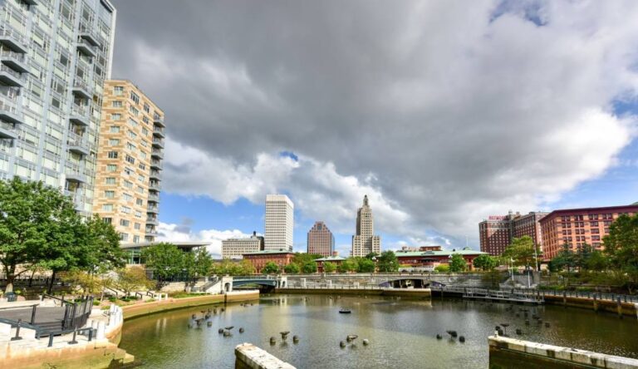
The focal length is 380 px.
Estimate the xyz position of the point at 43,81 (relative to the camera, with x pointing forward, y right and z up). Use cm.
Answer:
(7544, -5498, 2065)

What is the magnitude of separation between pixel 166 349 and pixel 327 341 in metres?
18.2

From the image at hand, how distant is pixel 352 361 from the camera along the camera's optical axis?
1407 inches

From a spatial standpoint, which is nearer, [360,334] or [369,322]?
[360,334]

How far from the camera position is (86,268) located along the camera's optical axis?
55.2 m

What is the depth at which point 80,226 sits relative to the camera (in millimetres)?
55031

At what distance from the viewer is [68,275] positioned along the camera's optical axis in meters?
59.4

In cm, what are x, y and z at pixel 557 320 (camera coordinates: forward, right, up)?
(6003, 3781, -2158)

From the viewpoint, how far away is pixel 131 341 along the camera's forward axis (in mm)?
42344

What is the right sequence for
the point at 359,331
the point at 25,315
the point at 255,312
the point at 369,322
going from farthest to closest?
the point at 255,312 > the point at 369,322 > the point at 359,331 > the point at 25,315

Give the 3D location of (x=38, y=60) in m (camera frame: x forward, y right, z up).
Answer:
(74.25, -55.10, 24.41)

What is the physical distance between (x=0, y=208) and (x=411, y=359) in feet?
173

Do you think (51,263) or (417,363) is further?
(51,263)

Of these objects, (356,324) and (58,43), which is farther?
(58,43)

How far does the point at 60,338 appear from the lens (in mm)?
28516

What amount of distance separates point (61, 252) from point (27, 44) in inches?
1805

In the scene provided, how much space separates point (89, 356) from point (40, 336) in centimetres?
366

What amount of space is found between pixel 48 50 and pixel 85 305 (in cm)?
6600

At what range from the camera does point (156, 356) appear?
1433 inches

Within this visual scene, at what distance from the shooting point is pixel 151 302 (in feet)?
215

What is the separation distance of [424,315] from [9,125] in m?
83.3

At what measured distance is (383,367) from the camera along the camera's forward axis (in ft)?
110

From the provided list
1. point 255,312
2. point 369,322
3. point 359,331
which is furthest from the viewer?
point 255,312
